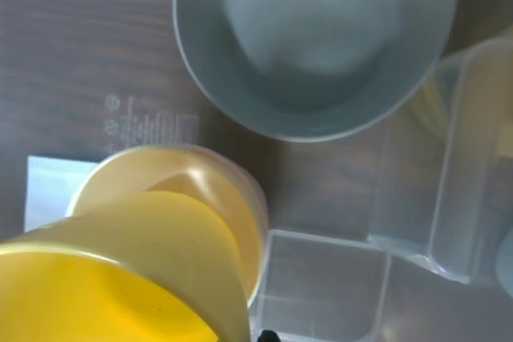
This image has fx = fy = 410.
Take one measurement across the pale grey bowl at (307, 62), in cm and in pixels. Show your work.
Real size ≈ 10.7 cm
Edge pixels: (188, 67), (430, 67)
Size in the image = 430 - 188 = 242 px
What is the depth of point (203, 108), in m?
0.25
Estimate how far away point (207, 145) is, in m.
0.26
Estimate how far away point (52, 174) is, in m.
0.27
